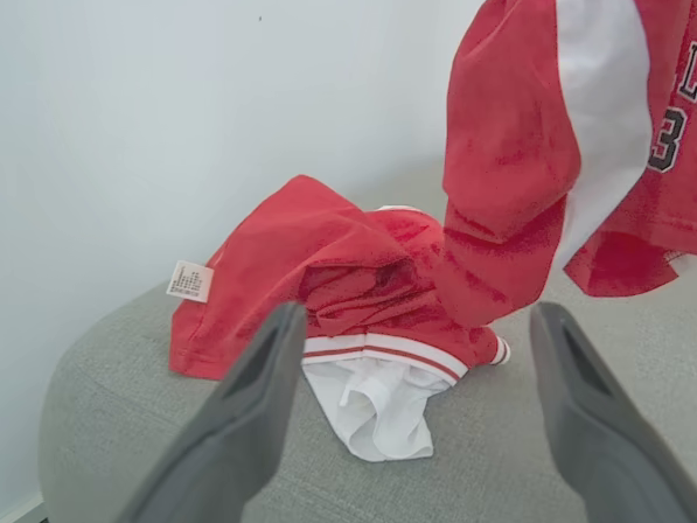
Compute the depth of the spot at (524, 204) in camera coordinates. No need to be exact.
0.23m
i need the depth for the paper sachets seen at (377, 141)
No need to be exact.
The camera can't see the paper sachets from here.
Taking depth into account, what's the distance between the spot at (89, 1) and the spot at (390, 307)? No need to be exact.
0.41m
